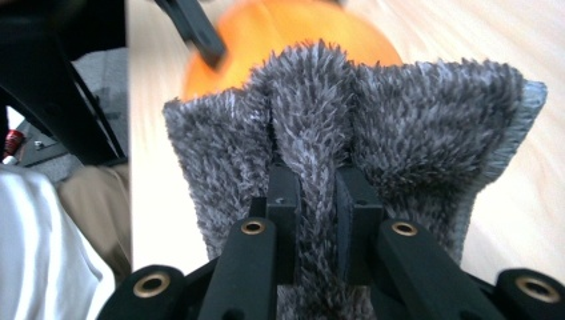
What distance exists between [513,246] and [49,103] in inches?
19.71

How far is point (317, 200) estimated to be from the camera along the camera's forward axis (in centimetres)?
8.3

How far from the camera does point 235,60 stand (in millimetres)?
111

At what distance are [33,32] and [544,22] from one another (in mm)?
458

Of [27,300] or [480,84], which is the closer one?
[480,84]

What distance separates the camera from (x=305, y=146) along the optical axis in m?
0.083

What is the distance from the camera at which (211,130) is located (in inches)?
3.33

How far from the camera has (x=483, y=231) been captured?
15.9cm

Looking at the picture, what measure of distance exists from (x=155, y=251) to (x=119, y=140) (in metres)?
1.182

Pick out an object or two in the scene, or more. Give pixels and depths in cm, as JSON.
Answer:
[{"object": "grey furry cloth", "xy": [347, 134], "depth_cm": 8.5}]

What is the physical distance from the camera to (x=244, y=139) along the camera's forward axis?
85 mm

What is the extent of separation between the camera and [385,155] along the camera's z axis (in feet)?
0.278

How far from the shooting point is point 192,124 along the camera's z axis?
3.33 inches

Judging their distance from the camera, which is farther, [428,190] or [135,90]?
[135,90]

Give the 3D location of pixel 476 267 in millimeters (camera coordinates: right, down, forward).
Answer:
(101, 56, 150)

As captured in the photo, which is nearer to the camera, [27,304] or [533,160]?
[533,160]

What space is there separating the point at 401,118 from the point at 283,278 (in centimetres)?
5.4

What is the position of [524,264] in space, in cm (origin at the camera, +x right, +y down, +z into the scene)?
(12.4, 5.4, 14.8)
